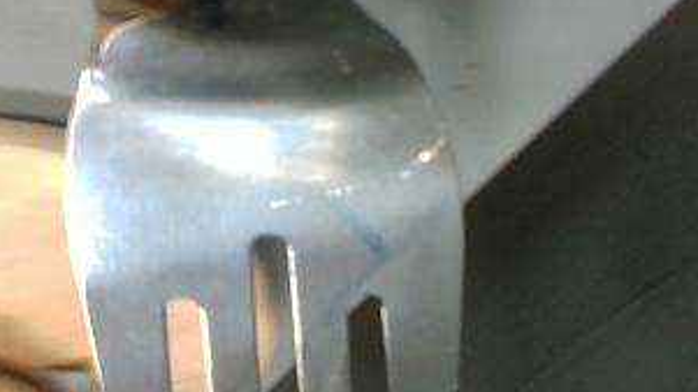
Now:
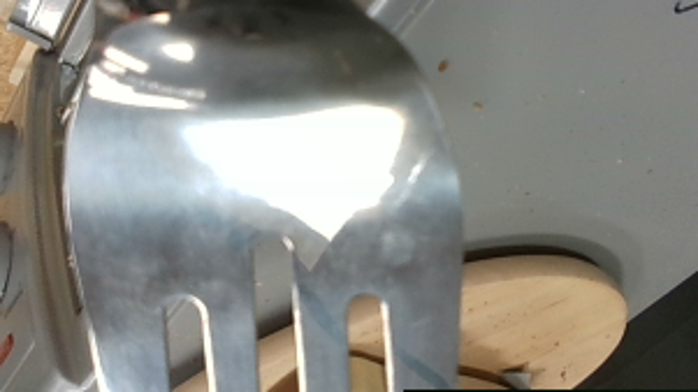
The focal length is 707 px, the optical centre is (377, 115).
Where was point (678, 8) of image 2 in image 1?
out of view
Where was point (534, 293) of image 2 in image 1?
[29, 189]
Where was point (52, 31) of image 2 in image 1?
out of view
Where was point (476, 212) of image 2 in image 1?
out of view
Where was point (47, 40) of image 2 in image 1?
out of view
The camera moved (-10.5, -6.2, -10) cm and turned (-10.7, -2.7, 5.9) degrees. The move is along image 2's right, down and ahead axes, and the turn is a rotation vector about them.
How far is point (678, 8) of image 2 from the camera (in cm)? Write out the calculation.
In image 1: out of view, so can't triangulate
Depth ~ 18.0 cm
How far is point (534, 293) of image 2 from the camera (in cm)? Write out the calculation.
In image 1: (29, 189)
Lens distortion: small
Corrected for the turn = (29, 189) rotated by (10.7, 2.7, -5.9) degrees = (74, 89)
Parallax in x = 74 - 534 = -460 px
Pixels from centre = 74 - 377 = -303 px
Depth = (focal length * move right - pixels from centre * move ahead) / parallax = (707 * (-10.5) - (-303) * (-10)) / (-460) = (-7423.5 - 3030) / (-460) = -10453.5 / (-460) = 22.7 cm
